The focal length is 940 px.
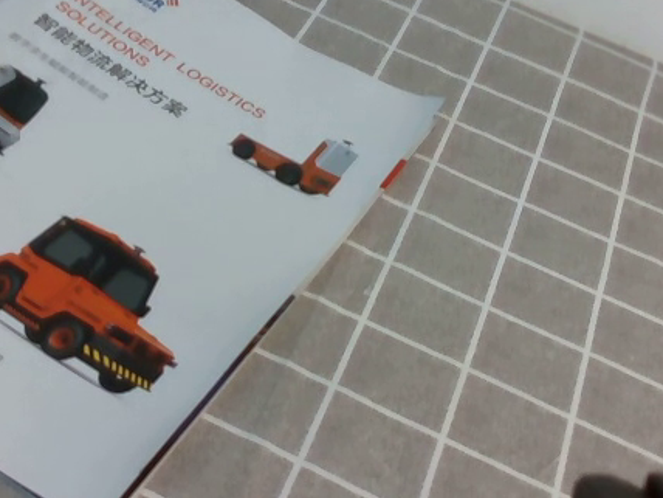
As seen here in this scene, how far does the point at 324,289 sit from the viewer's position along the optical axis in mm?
412

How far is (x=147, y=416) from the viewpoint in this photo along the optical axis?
0.345 meters

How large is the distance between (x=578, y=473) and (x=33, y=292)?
0.758 feet

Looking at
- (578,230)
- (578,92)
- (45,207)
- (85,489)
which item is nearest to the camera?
(85,489)

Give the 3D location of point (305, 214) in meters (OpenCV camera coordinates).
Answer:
(-0.012, -0.016, 0.436)

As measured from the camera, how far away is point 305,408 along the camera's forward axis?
0.370m

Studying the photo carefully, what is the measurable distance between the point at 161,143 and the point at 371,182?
0.337ft

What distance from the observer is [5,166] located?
1.321 ft

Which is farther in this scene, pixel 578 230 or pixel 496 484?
pixel 578 230

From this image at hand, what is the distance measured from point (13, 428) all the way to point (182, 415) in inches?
2.41

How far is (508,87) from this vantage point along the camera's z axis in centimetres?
54.6

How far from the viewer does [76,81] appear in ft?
1.472

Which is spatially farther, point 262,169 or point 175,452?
point 262,169

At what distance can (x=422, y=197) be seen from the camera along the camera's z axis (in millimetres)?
468

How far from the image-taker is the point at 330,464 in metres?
0.357

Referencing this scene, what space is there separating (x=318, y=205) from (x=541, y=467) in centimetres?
15.3

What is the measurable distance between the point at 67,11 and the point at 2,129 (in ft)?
0.302

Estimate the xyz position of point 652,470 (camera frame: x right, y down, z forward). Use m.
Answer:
(0.133, 0.092, 0.399)

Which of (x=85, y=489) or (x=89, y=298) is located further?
(x=89, y=298)

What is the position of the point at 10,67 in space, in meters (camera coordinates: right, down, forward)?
(-0.152, -0.086, 0.441)

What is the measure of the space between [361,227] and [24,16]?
198mm

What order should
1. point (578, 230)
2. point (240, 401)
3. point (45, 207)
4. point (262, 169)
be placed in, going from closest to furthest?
point (240, 401) < point (45, 207) < point (262, 169) < point (578, 230)

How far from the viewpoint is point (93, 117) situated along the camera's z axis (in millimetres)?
437
